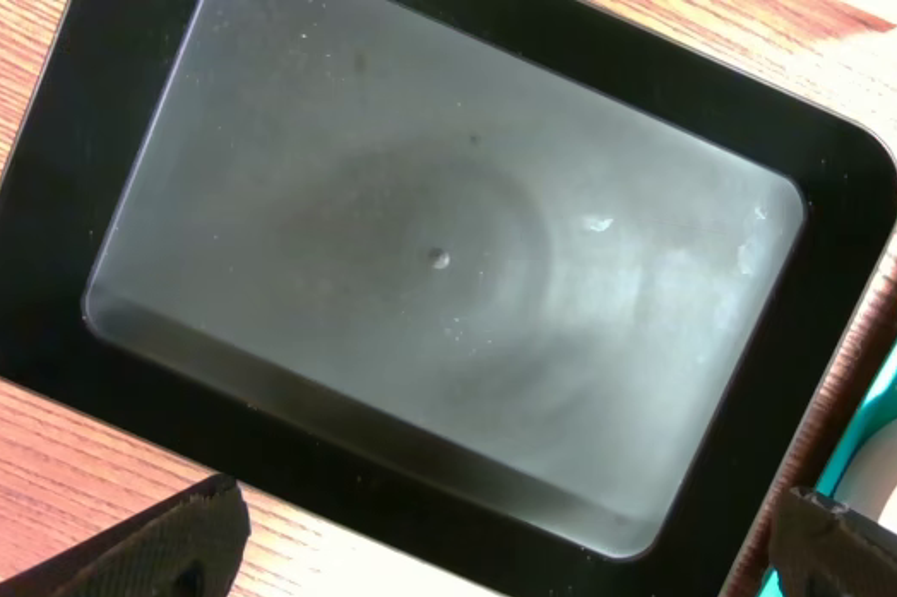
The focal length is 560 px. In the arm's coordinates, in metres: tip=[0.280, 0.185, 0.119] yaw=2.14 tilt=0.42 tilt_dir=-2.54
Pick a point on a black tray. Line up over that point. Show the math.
Black tray: pixel (35, 342)
Spot straight below the gripper: (512, 381)
Gap right in the image ≈ -0.175 m
Gap up in the image ≈ 0.016 m
Image right, in the arm's axes = (cos(yaw), sin(yaw)) = (cos(2.14), sin(2.14)) = (-0.539, 0.842)
Image up, in the arm's axes = (-sin(yaw), cos(yaw)) = (-0.842, -0.539)
Move = gap right × image right + gap up × image up = -0.175 × (-0.539, 0.842) + 0.016 × (-0.842, -0.539) = (0.081, -0.156) m
New position = tip + move = (0.280, 0.185) + (0.081, -0.156) = (0.361, 0.029) m
Length of the move = √(0.081² + (-0.156)²) = 0.176 m
Lined up before the move (within 0.02 m)? 0.176 ≥ 0.02, so no
